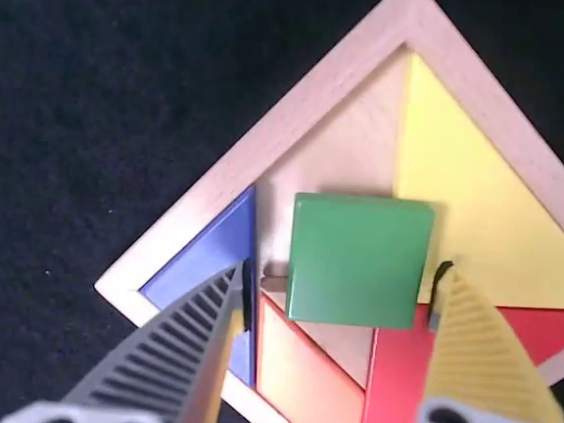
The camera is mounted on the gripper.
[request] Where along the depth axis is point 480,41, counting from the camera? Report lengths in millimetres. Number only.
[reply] 110
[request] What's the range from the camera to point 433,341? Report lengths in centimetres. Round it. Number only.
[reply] 13
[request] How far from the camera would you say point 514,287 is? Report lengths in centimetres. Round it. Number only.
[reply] 13
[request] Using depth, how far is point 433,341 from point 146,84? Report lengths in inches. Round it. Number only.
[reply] 4
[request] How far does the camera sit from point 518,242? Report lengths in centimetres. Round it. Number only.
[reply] 12
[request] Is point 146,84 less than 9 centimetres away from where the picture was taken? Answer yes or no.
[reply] No.
